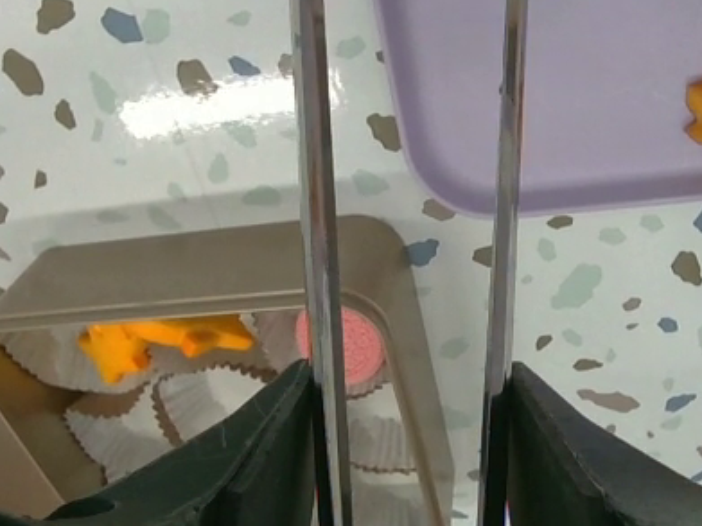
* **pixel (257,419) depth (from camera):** 0.108 metres
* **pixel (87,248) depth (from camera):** 0.331 metres
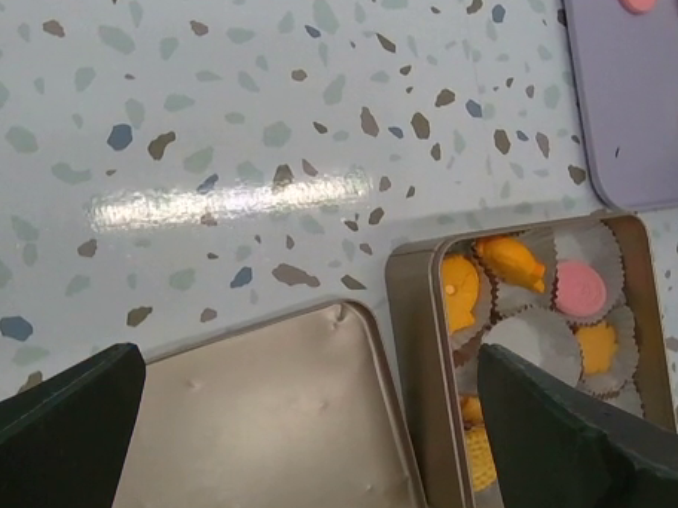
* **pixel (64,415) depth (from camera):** 0.103 metres
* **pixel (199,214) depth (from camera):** 0.334 metres
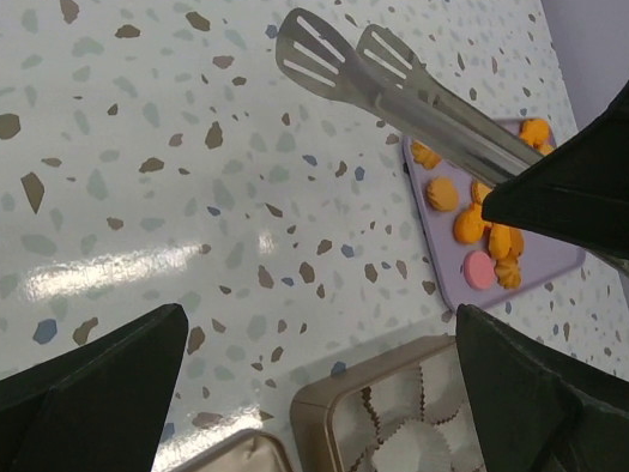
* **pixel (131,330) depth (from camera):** 0.118 metres
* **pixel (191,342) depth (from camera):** 0.347 metres
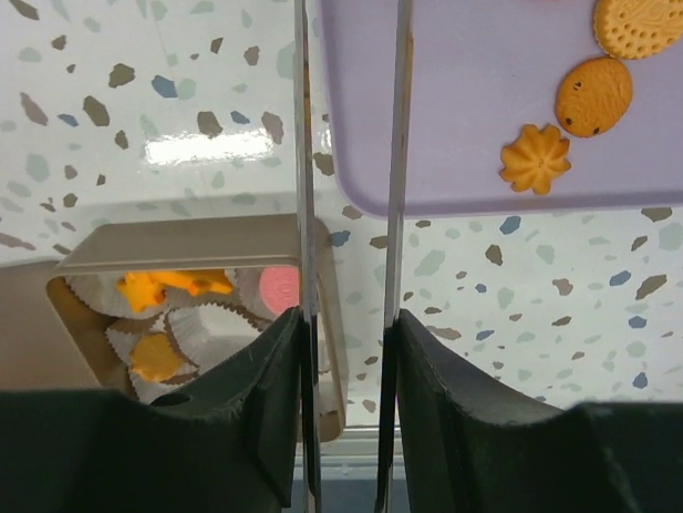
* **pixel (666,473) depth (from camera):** 0.030 metres
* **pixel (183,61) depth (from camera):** 0.256 metres
